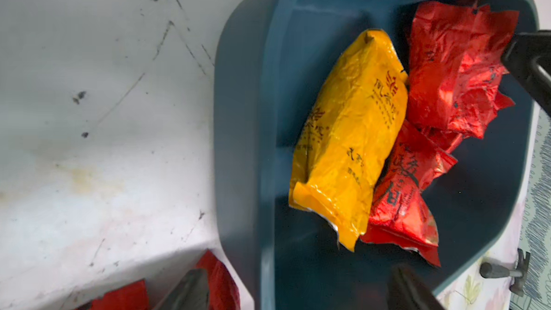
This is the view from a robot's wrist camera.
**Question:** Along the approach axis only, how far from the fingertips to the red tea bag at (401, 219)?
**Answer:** 7.7 cm

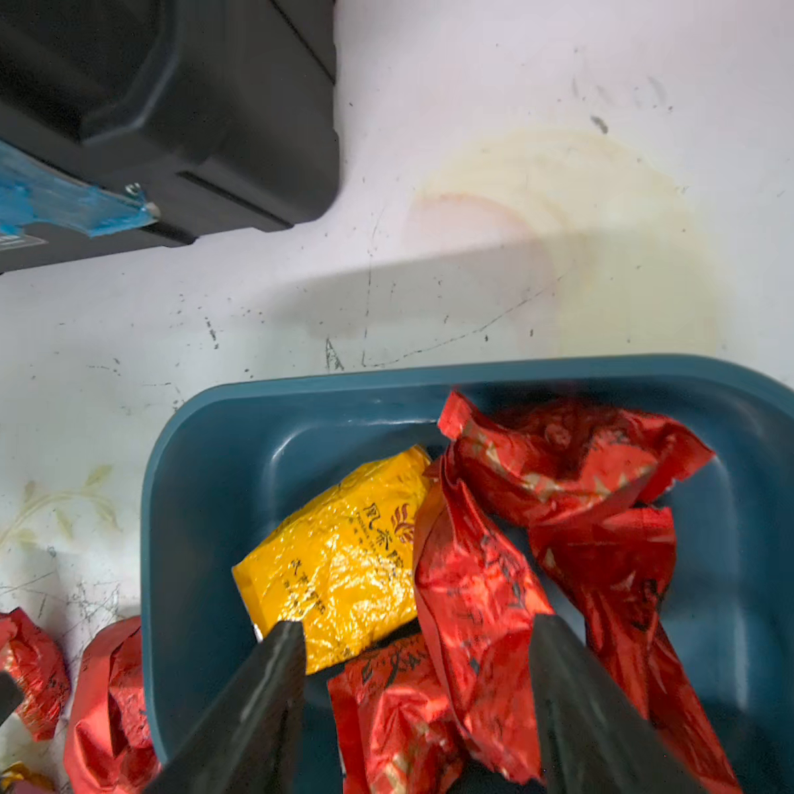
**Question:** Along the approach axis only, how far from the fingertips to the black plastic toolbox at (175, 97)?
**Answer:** 8.4 cm

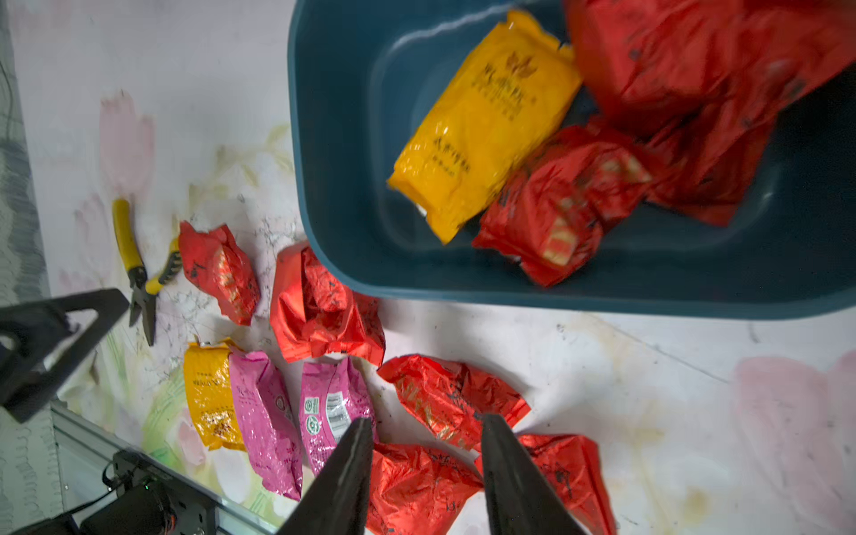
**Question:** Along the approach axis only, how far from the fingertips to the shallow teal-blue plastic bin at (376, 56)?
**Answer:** 17.6 cm

